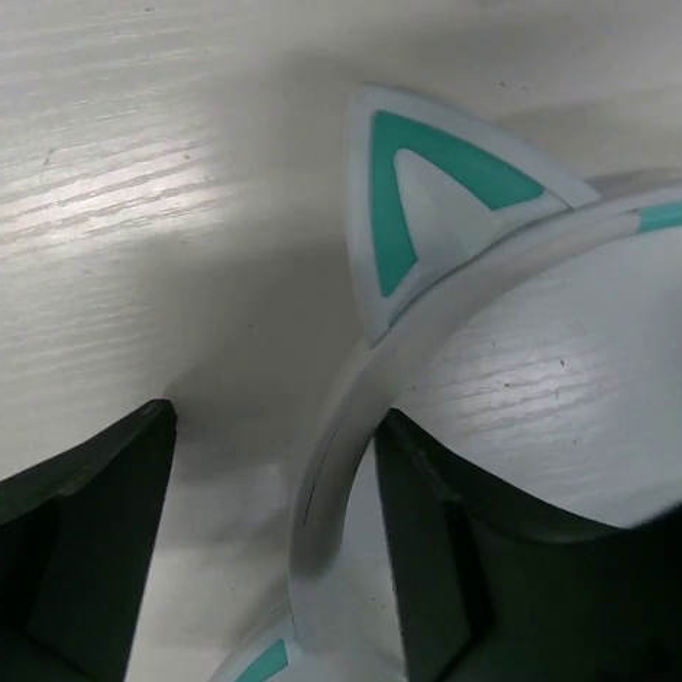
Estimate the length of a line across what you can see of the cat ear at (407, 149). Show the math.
Actual span ≈ 4.0 cm
Opposite edges: (366, 86), (475, 254)
Span in the image = √((475 - 366)² + (254 - 86)²) = 200 px
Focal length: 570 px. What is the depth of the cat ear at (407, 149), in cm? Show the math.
Distance = focal length × actual span / span in the image = 570 × 4.0 / 200 = 11.4 cm
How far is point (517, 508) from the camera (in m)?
0.081
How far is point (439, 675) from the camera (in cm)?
8.6
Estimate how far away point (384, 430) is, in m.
0.129
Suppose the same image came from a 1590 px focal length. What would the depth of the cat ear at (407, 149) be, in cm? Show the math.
Distance = focal length × actual span / span in the image = 1590 × 4.0 / 200 = 31.8 cm
